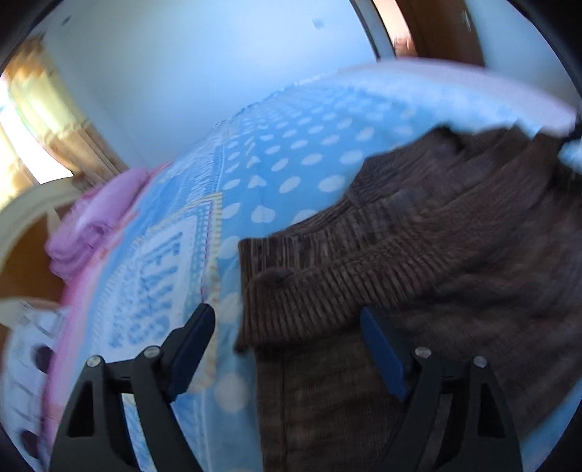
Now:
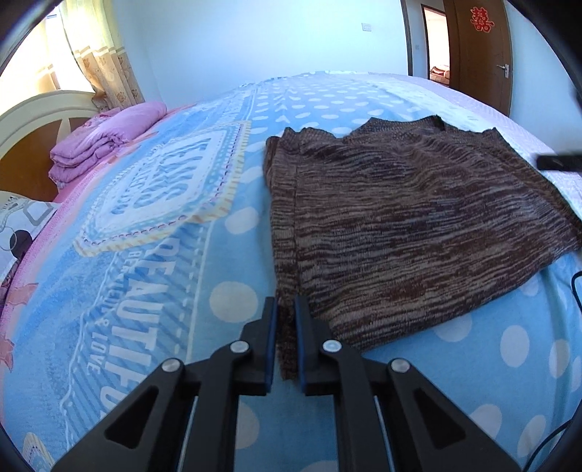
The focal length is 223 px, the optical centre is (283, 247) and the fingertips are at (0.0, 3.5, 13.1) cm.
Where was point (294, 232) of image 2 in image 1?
[283, 421]
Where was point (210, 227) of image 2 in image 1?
[202, 401]
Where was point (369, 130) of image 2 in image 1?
[368, 180]
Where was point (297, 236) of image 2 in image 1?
[287, 425]
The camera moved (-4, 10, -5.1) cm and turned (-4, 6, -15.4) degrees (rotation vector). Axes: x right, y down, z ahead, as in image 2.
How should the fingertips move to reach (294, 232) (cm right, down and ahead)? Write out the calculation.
Match in image 1: (283, 421)
Lens distortion: too large to triangulate
Depth by eye ≈ 14.4 cm
Right of the camera = (x − centre x) × depth ÷ focal length = (294 − 283) × 14.4 ÷ 223 = 0.7 cm
Down from the camera = (y − centre y) × depth ÷ focal length = (232 − 247) × 14.4 ÷ 223 = -1.0 cm
From the fingertips = (right, down, depth) − fingertips = (0.7, -1.0, 14.4) − (0.0, 3.5, 13.1) = (0.7, -4.5, 1.3) cm
Between the fingers? no
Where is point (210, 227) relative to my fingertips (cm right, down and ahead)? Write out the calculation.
Match in image 1: (202, 401)
Lens distortion: too large to triangulate
Depth by eye ≈ 17.9 cm
Right of the camera ≈ -6.2 cm
Down from the camera ≈ -1.6 cm
From the fingertips = (right, down, depth) − fingertips = (-6.2, -1.6, 17.9) − (0.0, 3.5, 13.1) = (-6.2, -5.1, 4.8) cm
Between the fingers? no
